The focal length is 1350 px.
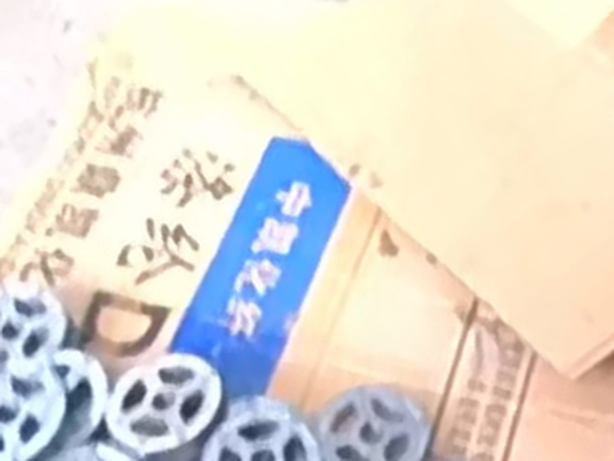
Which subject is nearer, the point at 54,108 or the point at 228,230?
the point at 228,230

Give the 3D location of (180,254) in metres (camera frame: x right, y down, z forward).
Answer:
(-0.100, 0.019, 1.098)

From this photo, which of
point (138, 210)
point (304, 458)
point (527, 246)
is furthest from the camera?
point (138, 210)

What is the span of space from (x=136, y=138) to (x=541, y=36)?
1.180ft

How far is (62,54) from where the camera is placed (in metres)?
1.26

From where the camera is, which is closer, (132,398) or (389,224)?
(132,398)

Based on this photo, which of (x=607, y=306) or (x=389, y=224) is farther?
(x=389, y=224)

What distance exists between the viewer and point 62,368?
96.8 cm

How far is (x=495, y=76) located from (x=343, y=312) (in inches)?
10.04

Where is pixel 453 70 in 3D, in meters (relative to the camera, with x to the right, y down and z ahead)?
(0.126, -0.138, 1.156)

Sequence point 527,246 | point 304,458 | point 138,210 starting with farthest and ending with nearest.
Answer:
point 138,210 > point 527,246 > point 304,458

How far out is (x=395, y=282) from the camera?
3.459ft

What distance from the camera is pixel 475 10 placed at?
46.95 inches

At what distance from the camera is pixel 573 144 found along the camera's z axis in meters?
1.07

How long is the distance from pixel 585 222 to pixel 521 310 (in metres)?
0.10

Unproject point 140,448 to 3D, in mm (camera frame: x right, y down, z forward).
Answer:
(-110, 145, 927)

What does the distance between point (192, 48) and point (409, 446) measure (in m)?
0.46

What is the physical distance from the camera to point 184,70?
121.2 centimetres

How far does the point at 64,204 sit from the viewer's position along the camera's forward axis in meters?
1.14

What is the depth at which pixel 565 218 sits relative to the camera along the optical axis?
103.1cm

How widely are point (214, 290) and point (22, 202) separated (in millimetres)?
190

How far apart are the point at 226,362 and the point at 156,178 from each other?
0.635 feet

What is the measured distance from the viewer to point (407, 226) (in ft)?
3.48
